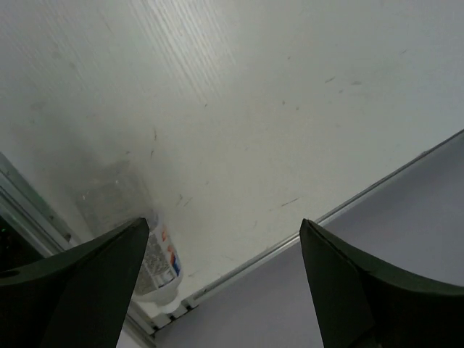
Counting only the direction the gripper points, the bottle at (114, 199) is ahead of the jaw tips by 0.113 m.
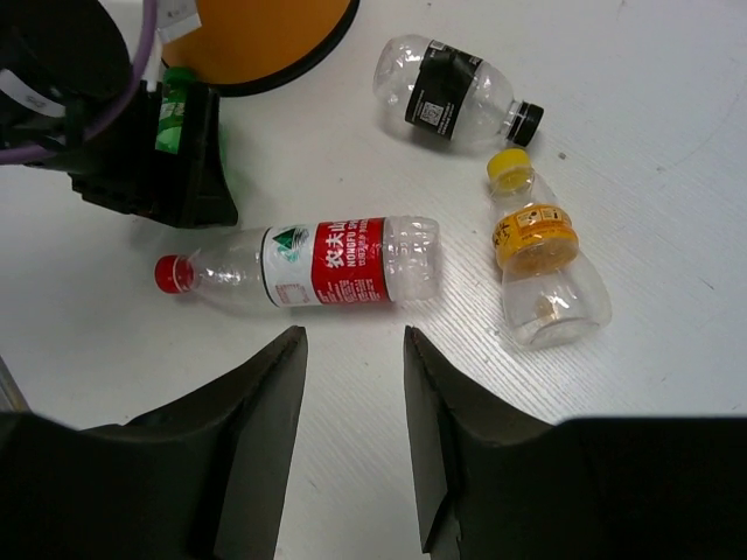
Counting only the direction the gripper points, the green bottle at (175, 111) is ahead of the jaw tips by 0.223 m.
